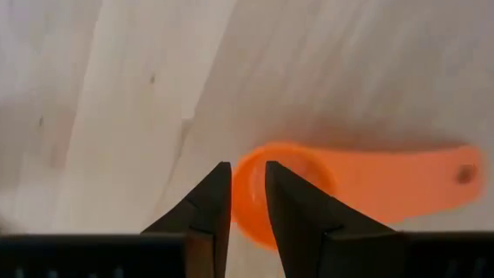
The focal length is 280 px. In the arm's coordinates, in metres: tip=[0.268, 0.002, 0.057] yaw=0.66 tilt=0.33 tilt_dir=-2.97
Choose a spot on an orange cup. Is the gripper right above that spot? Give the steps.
Orange cup: at (317, 172)
Going straight down, the gripper lands at: (274, 134)
Error right in the image ≈ 0.026 m
Error up in the image ≈ -0.012 m
Image right, in the arm's axes = (cos(yaw), sin(yaw)) = (cos(0.66), sin(0.66)) = (0.790, 0.613)
Image up, in the arm's axes = (-sin(yaw), cos(yaw)) = (-0.613, 0.790)
Move = error right × image right + error up × image up = 0.026 × (0.790, 0.613) + (-0.012) × (-0.613, 0.790) = (0.028, 0.006) m
New position = tip + move = (0.268, 0.002) + (0.028, 0.006) = (0.296, 0.008) m
Distance to move = √(0.028² + 0.006²) = 0.029 m
Lined up (within 0.02 m)? 0.029 ≥ 0.02, so no
